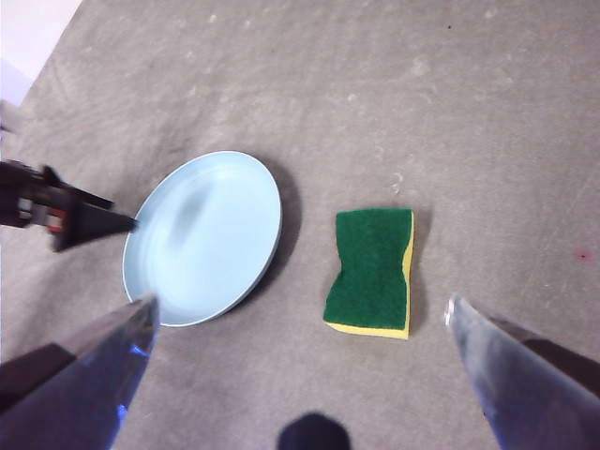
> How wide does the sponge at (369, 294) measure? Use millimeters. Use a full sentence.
Measured across, the sponge at (369, 294) comes to 58 millimeters.
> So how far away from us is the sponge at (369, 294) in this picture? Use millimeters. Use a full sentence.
The estimated depth of the sponge at (369, 294) from the camera is 332 millimeters.
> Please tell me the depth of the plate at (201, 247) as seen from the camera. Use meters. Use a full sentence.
The plate at (201, 247) has a depth from the camera of 0.467 meters.
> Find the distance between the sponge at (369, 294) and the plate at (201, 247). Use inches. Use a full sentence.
The straight-line distance between the sponge at (369, 294) and the plate at (201, 247) is 8.5 inches.
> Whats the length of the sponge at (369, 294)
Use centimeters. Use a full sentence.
The length of the sponge at (369, 294) is about 10.3 centimeters.
